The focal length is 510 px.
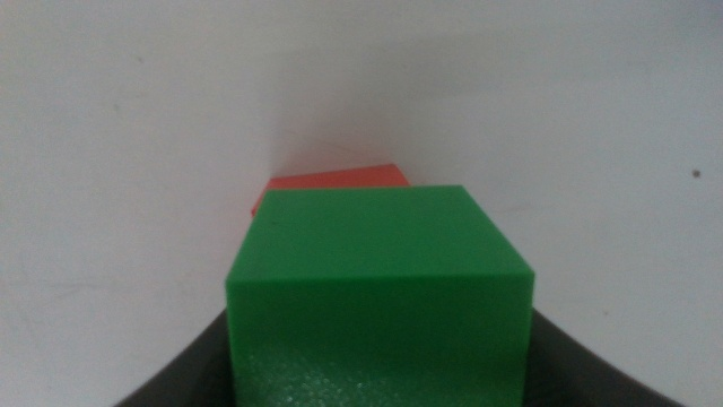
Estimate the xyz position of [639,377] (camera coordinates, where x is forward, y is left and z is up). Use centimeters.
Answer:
(22.8, -12.1, -7.6)

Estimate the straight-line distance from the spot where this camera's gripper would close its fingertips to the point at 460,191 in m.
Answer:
0.051

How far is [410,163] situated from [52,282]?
0.148m

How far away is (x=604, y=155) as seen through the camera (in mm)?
205

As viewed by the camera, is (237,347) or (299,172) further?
(299,172)

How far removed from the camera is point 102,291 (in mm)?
203

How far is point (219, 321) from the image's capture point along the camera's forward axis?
0.336 ft

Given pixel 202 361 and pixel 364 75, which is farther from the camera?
pixel 364 75

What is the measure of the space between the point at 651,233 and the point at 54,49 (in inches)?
9.49

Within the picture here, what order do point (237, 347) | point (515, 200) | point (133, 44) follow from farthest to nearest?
point (515, 200)
point (133, 44)
point (237, 347)

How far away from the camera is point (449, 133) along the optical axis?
199 mm

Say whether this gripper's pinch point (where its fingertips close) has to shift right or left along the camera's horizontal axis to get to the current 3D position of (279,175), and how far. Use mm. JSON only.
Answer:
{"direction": "left", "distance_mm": 38}

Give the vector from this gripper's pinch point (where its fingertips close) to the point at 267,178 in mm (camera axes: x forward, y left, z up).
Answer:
(80, 43, 40)

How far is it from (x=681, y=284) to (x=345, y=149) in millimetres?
155

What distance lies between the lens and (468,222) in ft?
0.367

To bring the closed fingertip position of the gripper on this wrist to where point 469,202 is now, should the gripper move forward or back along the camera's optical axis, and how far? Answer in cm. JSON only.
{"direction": "forward", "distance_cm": 2.2}

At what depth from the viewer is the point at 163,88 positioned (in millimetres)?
188

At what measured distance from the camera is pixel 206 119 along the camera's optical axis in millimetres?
192

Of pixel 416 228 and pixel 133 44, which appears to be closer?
pixel 416 228

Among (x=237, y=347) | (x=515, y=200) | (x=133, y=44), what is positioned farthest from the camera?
(x=515, y=200)

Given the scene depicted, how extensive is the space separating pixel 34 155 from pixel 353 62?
12.3cm

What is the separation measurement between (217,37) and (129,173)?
0.061 m

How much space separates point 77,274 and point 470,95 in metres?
0.168

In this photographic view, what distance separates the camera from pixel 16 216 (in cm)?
19.4

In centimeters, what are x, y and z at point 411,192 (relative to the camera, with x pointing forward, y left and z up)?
(13.8, -1.2, 0.4)

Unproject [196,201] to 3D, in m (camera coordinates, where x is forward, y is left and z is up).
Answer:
(0.198, 0.066, 0.002)

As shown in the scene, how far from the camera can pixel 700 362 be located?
0.228 meters
